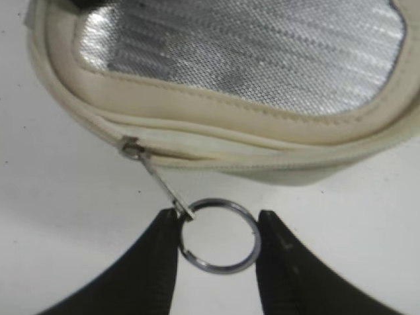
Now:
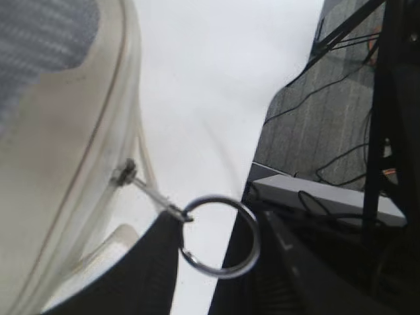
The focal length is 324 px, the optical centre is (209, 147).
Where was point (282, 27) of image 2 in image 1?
out of view
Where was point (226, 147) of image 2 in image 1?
out of view
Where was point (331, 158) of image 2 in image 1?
out of view
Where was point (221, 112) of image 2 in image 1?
out of view
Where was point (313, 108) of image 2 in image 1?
out of view
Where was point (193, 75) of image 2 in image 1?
out of view
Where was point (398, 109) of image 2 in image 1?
out of view
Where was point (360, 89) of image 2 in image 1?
out of view
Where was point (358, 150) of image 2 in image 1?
out of view
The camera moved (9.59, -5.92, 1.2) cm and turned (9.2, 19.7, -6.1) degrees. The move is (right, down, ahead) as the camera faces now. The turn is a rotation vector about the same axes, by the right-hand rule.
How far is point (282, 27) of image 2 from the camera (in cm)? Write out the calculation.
Match in image 1: out of view, so can't triangulate
Depth by eye ≈ 31.7 cm
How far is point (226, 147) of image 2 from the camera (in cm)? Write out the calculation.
Match in image 1: out of view, so can't triangulate
Depth by eye ≈ 28.0 cm
